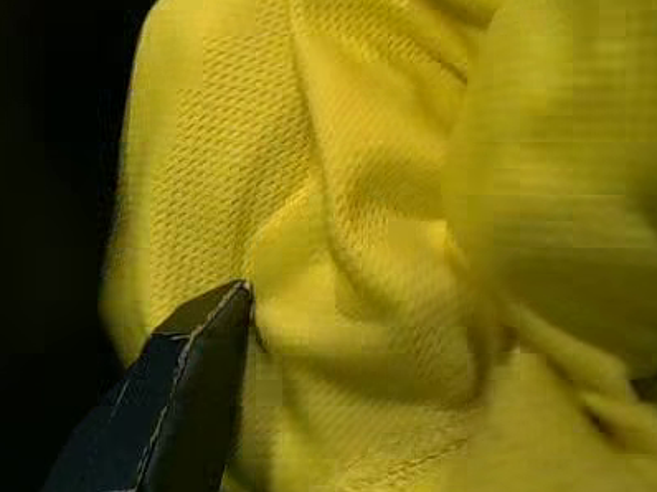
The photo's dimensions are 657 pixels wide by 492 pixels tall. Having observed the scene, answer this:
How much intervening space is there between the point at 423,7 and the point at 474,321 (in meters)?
0.04

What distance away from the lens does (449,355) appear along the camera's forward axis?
0.282 ft

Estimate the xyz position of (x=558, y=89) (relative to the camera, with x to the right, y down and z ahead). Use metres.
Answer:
(0.023, -0.015, 0.065)

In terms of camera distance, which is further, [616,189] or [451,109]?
[451,109]

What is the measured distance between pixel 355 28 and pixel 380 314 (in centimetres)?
4.1

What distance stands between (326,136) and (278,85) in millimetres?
16

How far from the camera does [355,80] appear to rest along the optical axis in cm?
9.3

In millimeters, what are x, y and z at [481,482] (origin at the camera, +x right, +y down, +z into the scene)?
(18, 27, 77)

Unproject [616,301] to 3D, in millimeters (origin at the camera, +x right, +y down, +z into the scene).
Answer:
(31, 6, 72)

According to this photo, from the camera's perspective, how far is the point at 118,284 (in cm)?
12.0

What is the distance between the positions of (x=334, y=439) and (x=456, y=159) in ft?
0.14

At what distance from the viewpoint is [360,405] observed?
95 millimetres

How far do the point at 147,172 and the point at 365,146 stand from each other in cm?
4.1

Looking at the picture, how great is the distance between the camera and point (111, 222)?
0.424 feet

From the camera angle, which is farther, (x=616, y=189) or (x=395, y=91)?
(x=395, y=91)

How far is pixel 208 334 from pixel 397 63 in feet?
0.15

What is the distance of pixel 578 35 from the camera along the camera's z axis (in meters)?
0.06

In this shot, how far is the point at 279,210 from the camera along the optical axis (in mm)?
102

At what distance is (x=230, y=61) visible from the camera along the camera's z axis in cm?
10.5

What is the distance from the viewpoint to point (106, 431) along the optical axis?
2.95 inches

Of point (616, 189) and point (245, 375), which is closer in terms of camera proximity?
point (616, 189)
